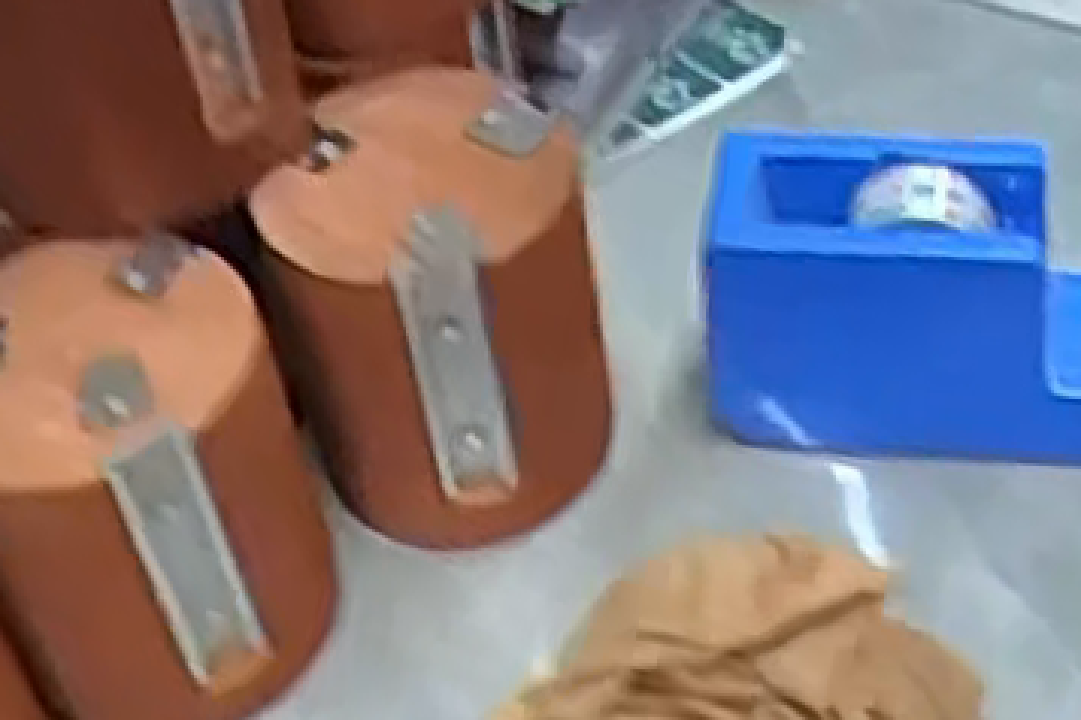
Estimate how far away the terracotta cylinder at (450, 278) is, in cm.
50.6
